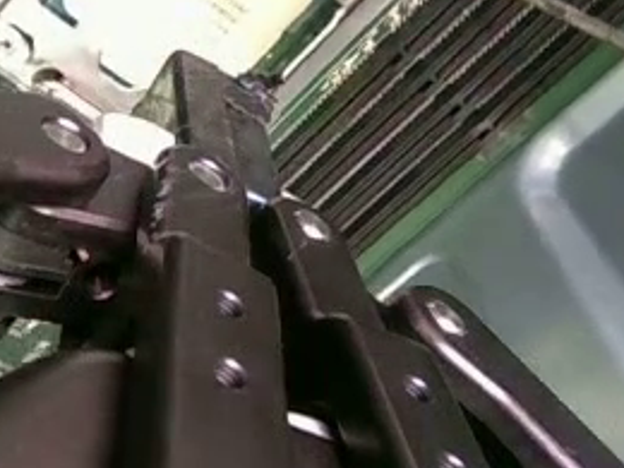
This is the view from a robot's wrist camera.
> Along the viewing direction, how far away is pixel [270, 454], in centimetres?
7.7 cm
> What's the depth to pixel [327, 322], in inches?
4.1 in
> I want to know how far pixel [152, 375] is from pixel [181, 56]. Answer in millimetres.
89 mm
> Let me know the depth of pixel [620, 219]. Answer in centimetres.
21.8 cm
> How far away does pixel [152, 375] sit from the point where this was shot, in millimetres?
80 mm
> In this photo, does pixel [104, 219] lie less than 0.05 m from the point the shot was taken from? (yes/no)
No
